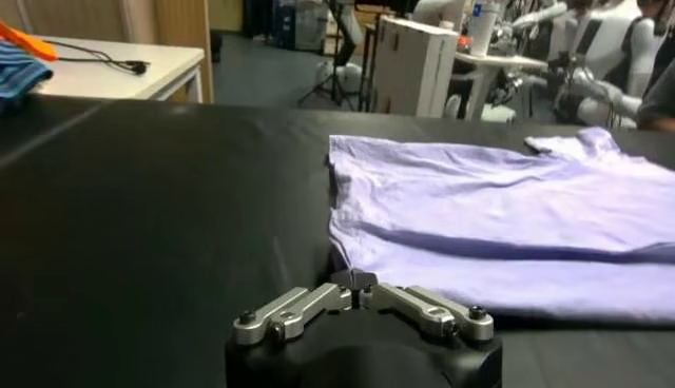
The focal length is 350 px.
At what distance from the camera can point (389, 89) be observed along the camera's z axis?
5.538ft

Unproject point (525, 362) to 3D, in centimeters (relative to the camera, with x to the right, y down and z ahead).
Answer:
(12.0, 10.6, 21.9)

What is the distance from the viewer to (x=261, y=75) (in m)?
4.24

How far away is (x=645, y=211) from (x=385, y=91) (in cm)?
147.0

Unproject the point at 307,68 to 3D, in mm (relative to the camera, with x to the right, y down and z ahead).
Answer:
(-425, -1777, 4833)

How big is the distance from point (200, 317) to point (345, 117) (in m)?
0.44

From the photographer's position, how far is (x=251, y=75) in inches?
165.21

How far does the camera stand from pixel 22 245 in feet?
0.89

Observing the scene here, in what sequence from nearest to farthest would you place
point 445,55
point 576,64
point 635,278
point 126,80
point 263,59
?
point 635,278 → point 126,80 → point 445,55 → point 576,64 → point 263,59

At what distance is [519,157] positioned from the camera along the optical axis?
461 mm

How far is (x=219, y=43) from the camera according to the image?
4.75 meters

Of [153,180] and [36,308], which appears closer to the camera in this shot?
[36,308]

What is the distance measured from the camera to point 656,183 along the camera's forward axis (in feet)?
1.49

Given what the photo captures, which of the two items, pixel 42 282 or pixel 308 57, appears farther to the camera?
pixel 308 57

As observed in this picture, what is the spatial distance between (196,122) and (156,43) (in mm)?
1823

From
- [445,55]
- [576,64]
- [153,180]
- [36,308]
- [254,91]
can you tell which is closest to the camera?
[36,308]

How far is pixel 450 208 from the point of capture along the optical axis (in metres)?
0.35

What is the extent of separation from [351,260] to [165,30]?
2217 mm

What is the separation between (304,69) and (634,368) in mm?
4929

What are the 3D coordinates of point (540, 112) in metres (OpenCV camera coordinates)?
(2.207, -0.901, 3.740)

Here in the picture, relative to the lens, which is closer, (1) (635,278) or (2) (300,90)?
(1) (635,278)

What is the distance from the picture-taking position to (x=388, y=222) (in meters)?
0.31

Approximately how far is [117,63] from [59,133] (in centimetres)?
42.2
